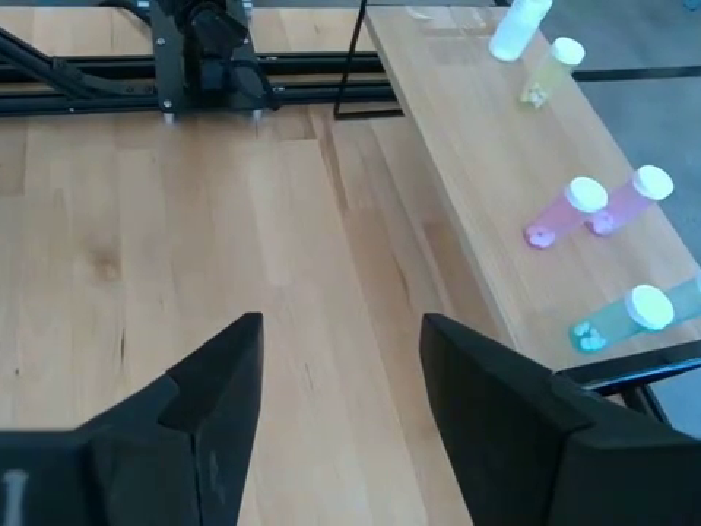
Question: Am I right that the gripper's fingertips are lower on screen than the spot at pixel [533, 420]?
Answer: No.

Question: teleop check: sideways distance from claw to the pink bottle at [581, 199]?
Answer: 18.4 centimeters right.

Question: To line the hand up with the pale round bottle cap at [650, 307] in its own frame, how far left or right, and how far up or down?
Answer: 20.6 centimeters right and 7.3 centimeters down.

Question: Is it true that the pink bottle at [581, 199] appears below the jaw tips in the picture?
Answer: No.

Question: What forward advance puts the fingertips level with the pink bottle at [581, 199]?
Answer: 22.0 centimeters.

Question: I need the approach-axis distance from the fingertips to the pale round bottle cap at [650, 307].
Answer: 16.3 centimeters.

